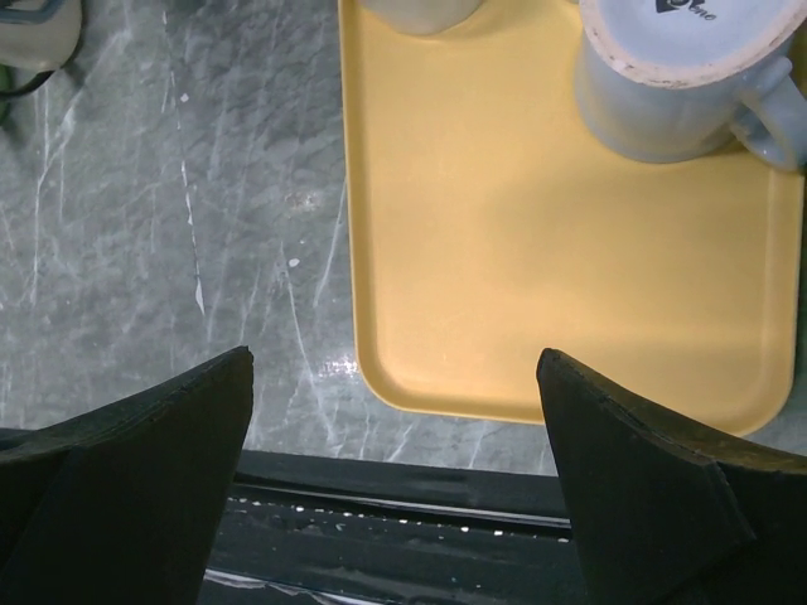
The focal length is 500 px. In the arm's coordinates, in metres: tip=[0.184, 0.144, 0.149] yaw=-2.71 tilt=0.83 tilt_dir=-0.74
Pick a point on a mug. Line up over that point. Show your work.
Mug: at (679, 76)
Going straight down, the gripper lands at: (504, 303)
Offset right in the picture: about 0.075 m
Offset up in the picture: about 0.086 m
Picture right, in the arm's axes = (cos(yaw), sin(yaw)) = (cos(-2.71), sin(-2.71)) = (-0.908, -0.418)
Picture up, in the arm's axes = (-sin(yaw), cos(yaw)) = (0.418, -0.908)
Move = offset right * picture right + offset up * picture up = 0.075 * (-0.908, -0.418) + 0.086 * (0.418, -0.908) = (-0.032, -0.109) m
Goal = tip + move = (0.184, 0.144) + (-0.032, -0.109) = (0.152, 0.035) m
Length of the move = sqrt((-0.032)^2 + (-0.109)^2) = 0.114 m
Lined up already (within 0.02 m)? 0.114 >= 0.02, so no
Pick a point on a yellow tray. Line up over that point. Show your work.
Yellow tray: at (508, 240)
Going straight down, the gripper lands at: (504, 303)
Offset right in the picture: about 0.001 m
Offset up in the picture: about 0.036 m
Picture right, in the arm's axes = (cos(yaw), sin(yaw)) = (cos(-2.71), sin(-2.71)) = (-0.908, -0.418)
Picture up, in the arm's axes = (-sin(yaw), cos(yaw)) = (0.418, -0.908)
Move = offset right * picture right + offset up * picture up = 0.001 * (-0.908, -0.418) + 0.036 * (0.418, -0.908) = (0.014, -0.033) m
Goal = tip + move = (0.184, 0.144) + (0.014, -0.033) = (0.198, 0.111) m
Length of the move = sqrt(0.014^2 + (-0.033)^2) = 0.036 m
Lined up already (within 0.02 m)? 0.036 >= 0.02, so no
